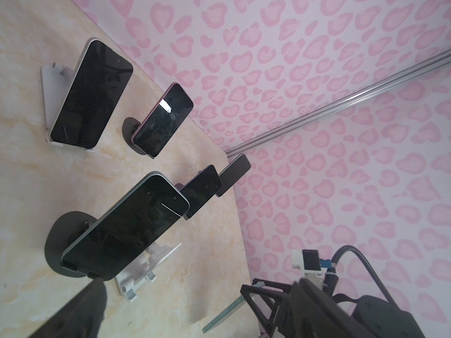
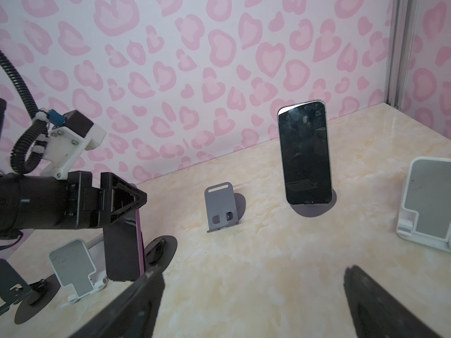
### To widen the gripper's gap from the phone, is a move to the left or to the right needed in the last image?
left

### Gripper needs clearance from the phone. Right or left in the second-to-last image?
right

